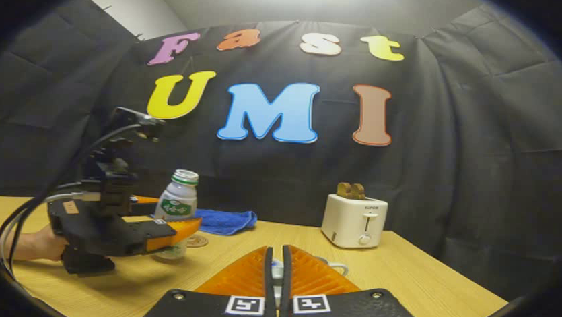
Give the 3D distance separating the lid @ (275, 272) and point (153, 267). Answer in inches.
11.5

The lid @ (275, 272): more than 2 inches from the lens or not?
Yes

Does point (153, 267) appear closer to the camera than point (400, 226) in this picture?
Yes

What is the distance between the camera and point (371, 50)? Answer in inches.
30.1

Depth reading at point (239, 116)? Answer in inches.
29.0

